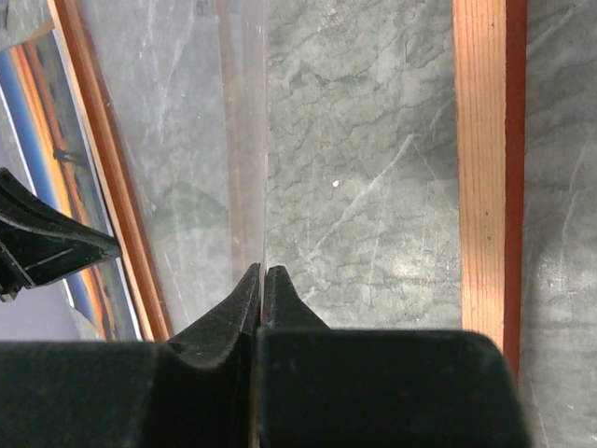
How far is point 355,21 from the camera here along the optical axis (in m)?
0.160

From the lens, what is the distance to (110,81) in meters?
0.321

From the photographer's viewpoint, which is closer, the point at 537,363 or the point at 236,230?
the point at 537,363

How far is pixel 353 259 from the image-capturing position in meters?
0.203

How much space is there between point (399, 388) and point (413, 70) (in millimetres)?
142

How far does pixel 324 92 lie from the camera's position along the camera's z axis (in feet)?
0.595

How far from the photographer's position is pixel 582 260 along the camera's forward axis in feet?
0.437

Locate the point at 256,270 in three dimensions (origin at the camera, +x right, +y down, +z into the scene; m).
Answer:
(-0.014, 0.015, 0.133)

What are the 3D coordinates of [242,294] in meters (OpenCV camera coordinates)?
(-0.015, 0.019, 0.108)

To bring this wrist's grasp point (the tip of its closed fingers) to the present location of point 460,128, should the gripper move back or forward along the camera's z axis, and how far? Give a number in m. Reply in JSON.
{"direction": "back", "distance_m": 0.022}

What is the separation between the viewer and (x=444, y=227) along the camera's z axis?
0.163 m

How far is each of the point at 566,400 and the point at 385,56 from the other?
14.6 centimetres

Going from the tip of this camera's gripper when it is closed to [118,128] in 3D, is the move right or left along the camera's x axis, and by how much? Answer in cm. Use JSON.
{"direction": "left", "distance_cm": 14.3}

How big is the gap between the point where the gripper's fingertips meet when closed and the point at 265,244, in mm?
99

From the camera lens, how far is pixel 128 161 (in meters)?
0.346

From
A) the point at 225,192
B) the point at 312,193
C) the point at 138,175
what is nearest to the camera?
the point at 312,193

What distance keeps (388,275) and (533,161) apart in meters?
0.080

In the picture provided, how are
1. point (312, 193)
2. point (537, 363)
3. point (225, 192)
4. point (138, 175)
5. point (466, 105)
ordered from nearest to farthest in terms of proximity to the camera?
1. point (466, 105)
2. point (537, 363)
3. point (312, 193)
4. point (225, 192)
5. point (138, 175)

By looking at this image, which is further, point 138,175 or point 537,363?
point 138,175

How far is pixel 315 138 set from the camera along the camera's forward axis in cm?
19.4

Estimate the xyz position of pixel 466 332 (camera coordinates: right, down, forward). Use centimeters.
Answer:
(1.5, 0.9, 3.6)

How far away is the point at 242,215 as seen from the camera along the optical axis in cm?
25.3

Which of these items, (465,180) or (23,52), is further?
(23,52)

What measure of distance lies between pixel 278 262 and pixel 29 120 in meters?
0.445

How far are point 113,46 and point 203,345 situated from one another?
30.0cm

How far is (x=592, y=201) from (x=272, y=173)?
0.472ft

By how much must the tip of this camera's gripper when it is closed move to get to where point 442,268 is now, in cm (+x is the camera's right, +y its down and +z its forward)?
(7.0, 0.0, 2.1)
